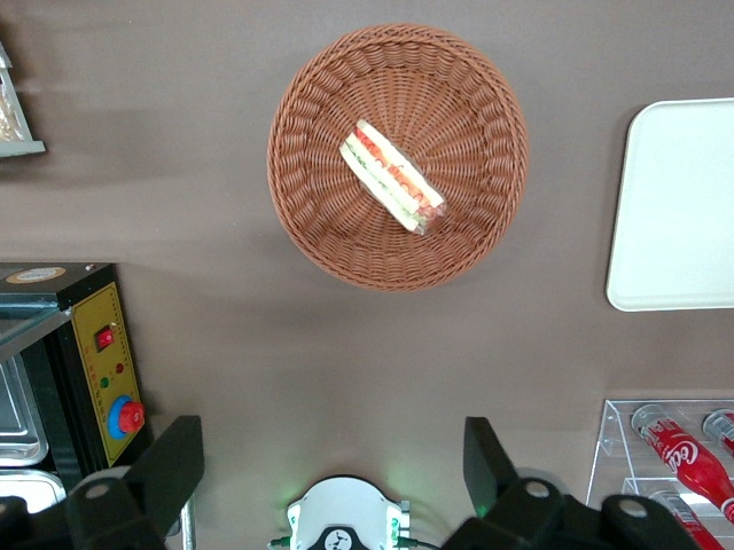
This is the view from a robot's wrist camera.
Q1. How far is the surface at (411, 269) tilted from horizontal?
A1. about 55 degrees

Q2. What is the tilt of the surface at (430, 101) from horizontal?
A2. about 5 degrees

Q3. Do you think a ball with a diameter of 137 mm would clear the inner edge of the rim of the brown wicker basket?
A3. yes

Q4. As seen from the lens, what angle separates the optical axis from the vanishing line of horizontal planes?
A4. about 71 degrees

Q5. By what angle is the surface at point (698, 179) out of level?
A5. about 0 degrees

